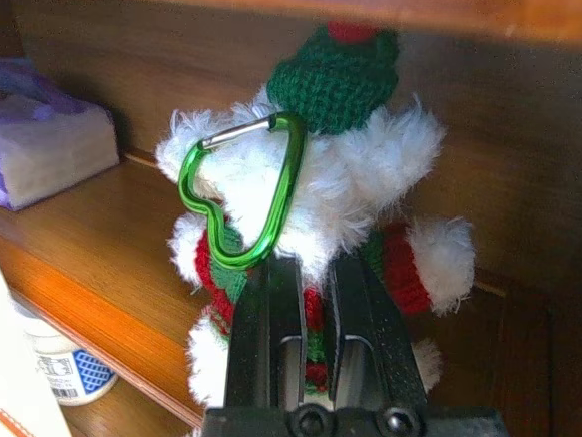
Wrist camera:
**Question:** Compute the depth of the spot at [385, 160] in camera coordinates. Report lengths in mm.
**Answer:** 96 mm.

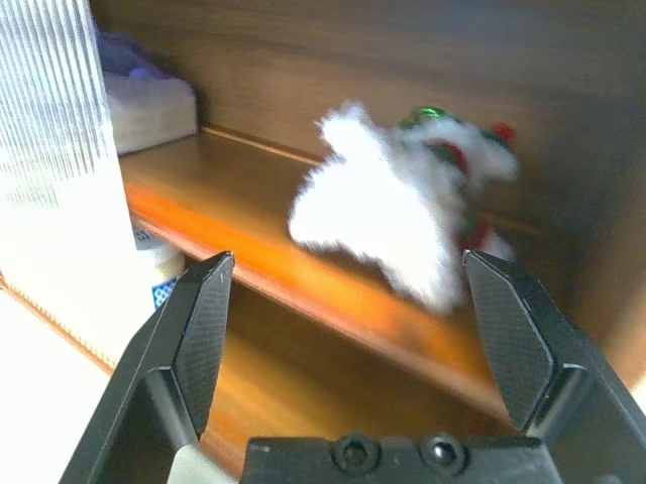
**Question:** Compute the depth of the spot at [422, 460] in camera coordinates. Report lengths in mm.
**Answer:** 62 mm.

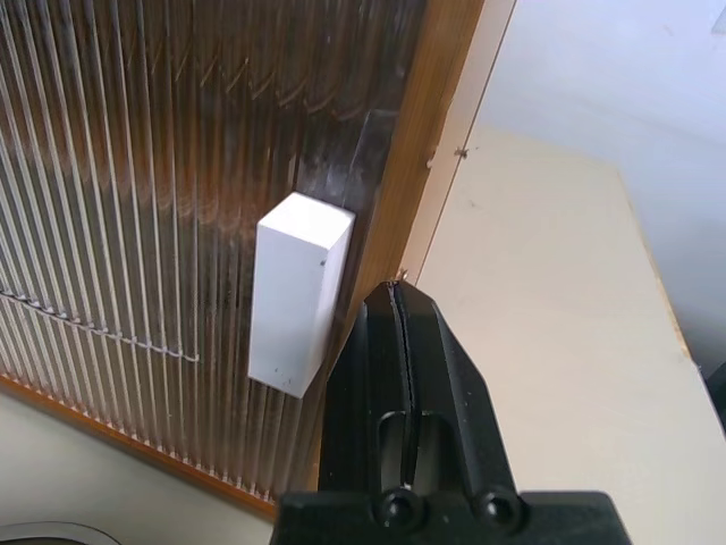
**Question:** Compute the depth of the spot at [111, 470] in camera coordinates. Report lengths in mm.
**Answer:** 207 mm.

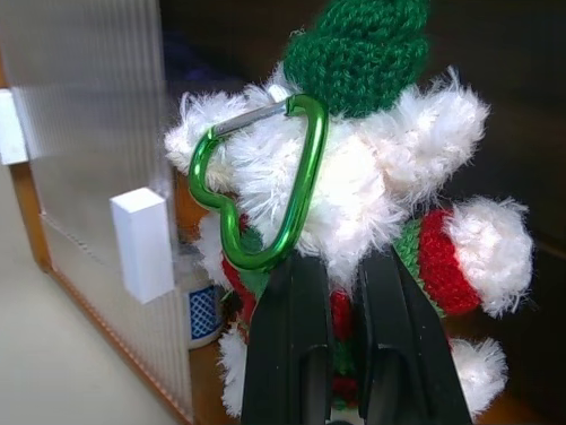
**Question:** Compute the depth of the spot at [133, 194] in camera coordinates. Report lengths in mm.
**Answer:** 229 mm.

